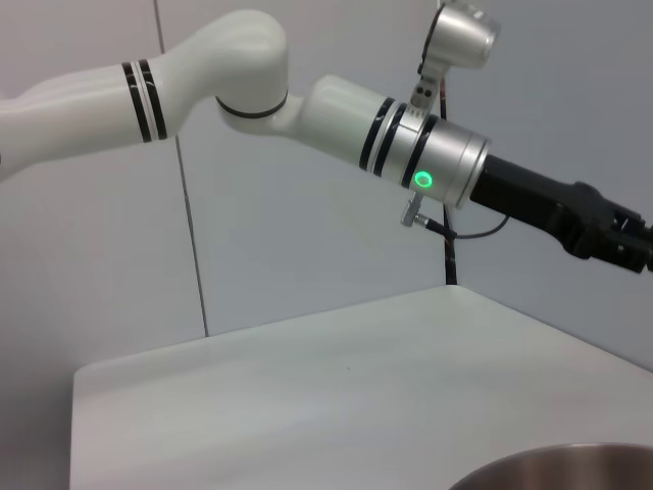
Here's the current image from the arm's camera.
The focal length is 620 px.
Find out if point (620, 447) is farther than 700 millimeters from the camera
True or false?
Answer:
false
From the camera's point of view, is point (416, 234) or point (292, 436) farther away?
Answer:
Point (416, 234).
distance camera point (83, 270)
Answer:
It's 815 millimeters away.
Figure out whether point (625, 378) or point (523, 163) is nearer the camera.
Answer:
Going with point (625, 378).
